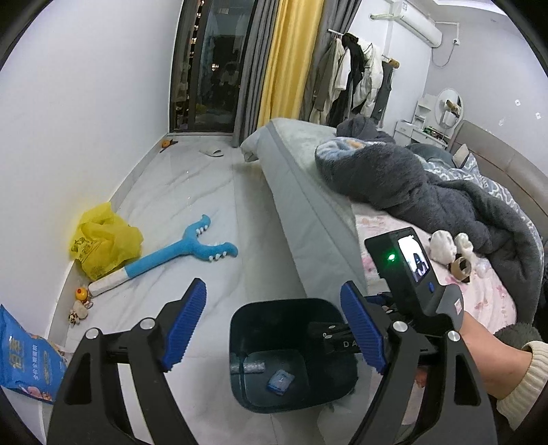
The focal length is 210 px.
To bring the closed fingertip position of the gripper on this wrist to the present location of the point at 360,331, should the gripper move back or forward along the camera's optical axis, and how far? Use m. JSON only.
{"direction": "back", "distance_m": 0.047}

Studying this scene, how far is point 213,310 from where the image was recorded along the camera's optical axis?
2.122 feet

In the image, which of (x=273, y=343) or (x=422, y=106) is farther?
(x=422, y=106)

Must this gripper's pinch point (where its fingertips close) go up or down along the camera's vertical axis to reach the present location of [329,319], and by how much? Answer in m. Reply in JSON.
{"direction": "down", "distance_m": 0.162}

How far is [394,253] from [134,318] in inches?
29.38

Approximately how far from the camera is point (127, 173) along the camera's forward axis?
1074 mm

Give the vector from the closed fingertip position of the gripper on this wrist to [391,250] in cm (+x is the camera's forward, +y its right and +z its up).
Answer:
(2.3, 9.9, 1.5)

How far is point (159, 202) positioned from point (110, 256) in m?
0.525

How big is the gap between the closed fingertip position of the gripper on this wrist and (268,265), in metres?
0.727

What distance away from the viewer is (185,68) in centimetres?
159.1

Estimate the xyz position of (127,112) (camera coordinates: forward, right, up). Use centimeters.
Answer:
(91.6, -88.1, 69.6)

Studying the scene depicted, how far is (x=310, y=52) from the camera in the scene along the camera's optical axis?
4.714 ft

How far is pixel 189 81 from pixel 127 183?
55.19 inches

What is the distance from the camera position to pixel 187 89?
1751 millimetres

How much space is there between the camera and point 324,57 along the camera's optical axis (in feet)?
4.539

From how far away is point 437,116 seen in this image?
5.685 ft

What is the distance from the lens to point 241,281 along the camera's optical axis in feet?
2.509

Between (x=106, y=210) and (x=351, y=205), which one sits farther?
(x=106, y=210)

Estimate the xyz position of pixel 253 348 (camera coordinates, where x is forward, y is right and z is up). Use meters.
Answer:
(0.537, -0.055, -0.351)

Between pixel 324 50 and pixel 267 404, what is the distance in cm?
237.8

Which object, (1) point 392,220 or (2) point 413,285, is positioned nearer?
(2) point 413,285

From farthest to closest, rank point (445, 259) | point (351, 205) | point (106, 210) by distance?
point (106, 210) → point (351, 205) → point (445, 259)

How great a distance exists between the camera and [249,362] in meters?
0.516

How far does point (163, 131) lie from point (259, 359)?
6.832 feet

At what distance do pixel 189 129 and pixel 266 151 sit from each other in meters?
1.480

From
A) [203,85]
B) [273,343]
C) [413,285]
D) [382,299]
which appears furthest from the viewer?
[203,85]

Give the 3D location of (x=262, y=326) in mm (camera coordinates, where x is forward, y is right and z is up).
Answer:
(460, -24, -235)
